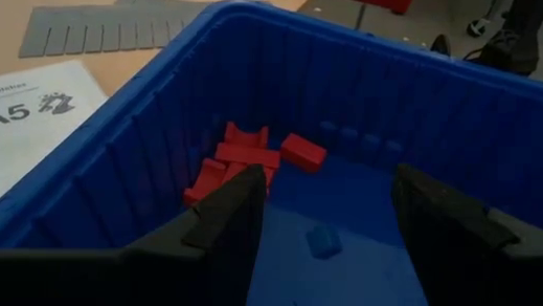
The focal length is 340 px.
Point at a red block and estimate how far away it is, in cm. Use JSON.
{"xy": [302, 153], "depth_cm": 47.0}
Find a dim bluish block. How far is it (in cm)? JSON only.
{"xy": [323, 239], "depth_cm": 41.7}
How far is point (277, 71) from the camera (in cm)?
43.3
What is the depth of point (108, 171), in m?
0.263
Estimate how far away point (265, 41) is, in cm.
41.4
